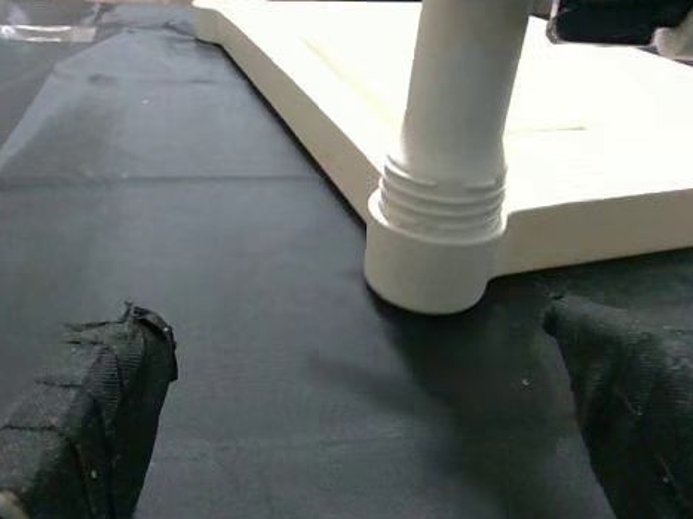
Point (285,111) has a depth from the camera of 42.4 cm.
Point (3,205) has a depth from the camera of 29.6 cm.
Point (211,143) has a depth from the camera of 38.9 cm.
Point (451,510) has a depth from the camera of 16.6 cm.
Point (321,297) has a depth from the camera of 24.9 cm.
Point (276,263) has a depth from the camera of 27.0 cm.
